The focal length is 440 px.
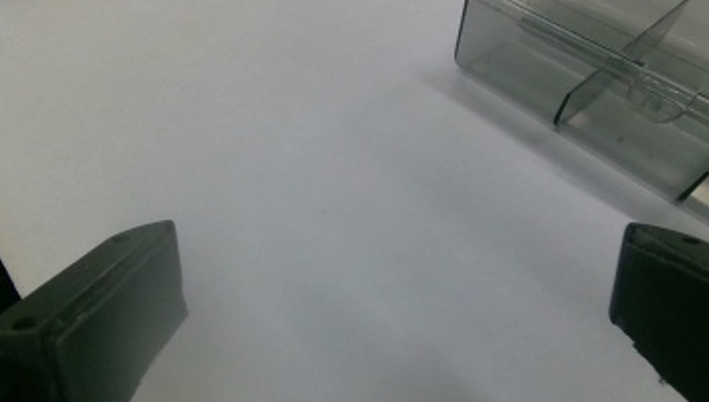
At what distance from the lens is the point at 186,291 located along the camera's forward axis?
15.8cm

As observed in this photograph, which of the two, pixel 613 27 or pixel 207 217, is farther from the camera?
pixel 613 27

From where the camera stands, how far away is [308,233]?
173mm

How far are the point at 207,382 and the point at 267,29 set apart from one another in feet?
0.639

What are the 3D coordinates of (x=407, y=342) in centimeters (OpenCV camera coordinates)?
(1.8, 4.8, 14.8)

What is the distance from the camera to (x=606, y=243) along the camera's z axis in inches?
6.75

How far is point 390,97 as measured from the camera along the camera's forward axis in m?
0.220

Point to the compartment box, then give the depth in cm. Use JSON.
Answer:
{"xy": [625, 87], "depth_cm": 17.3}

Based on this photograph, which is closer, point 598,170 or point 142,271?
point 142,271

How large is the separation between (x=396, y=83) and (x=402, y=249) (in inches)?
3.84

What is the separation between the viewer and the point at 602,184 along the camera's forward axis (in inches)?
7.47

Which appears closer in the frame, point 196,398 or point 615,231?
point 196,398

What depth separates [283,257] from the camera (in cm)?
16.7

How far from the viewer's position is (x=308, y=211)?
0.589 feet

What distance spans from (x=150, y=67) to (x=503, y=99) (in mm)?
185

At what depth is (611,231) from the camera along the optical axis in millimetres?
175

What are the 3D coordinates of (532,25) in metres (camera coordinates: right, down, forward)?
(0.077, -0.076, 0.189)

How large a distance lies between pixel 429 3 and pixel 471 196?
0.148 meters
